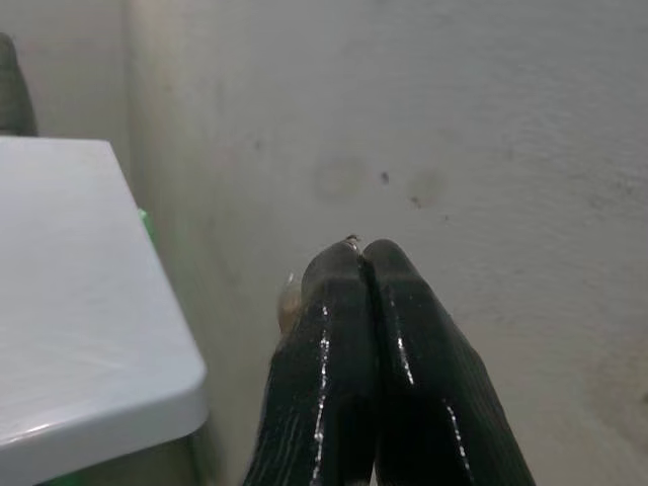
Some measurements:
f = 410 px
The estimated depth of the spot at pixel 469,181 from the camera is 23.9 centimetres.
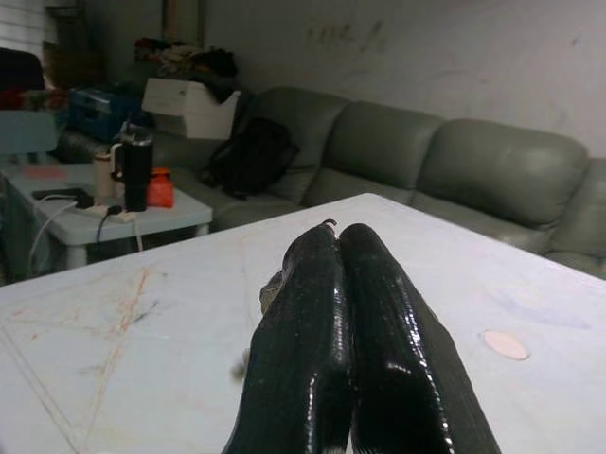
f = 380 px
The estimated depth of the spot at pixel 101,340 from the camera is 31.5 centimetres.
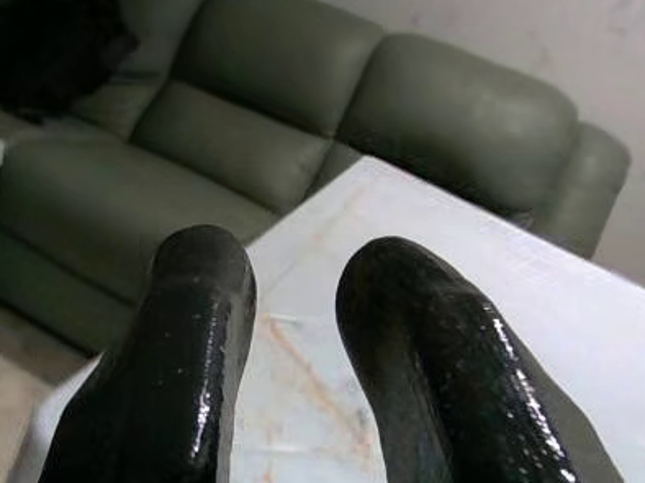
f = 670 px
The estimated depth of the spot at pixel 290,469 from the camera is 28.8 centimetres.
